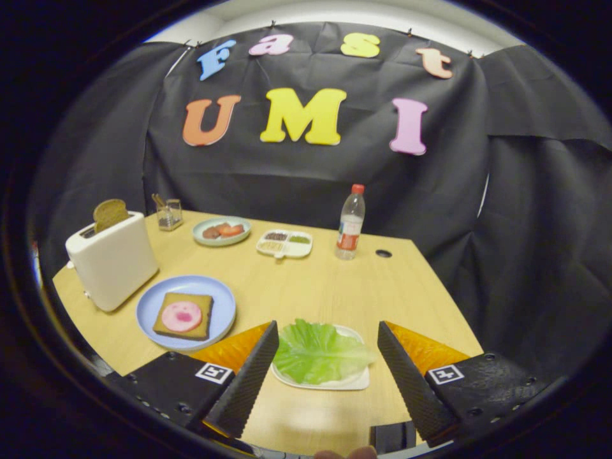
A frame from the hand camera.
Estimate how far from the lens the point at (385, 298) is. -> 16.0in from the camera.
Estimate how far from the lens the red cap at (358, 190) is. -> 20.1in from the camera.
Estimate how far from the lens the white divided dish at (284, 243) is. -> 24.7in from the camera.
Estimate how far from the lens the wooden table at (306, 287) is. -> 17.7in from the camera.
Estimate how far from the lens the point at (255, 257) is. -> 22.2in from the camera.
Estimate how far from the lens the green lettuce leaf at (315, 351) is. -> 9.4in from the camera.
